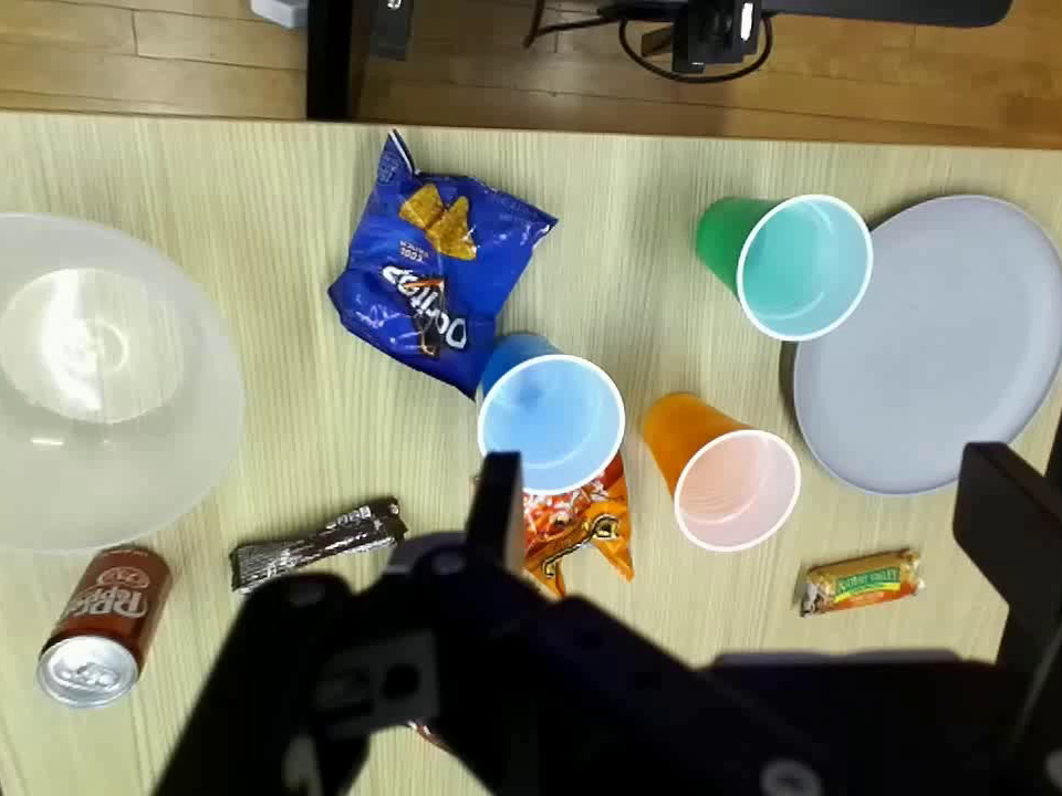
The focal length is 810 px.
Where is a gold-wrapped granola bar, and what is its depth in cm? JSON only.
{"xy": [862, 582], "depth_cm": 75.6}
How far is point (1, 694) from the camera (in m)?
0.591
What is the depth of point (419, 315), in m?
0.531
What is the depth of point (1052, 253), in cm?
67.6
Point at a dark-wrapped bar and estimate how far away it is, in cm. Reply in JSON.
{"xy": [322, 542], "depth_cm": 60.0}
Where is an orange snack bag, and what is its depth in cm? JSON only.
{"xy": [582, 524], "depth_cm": 62.4}
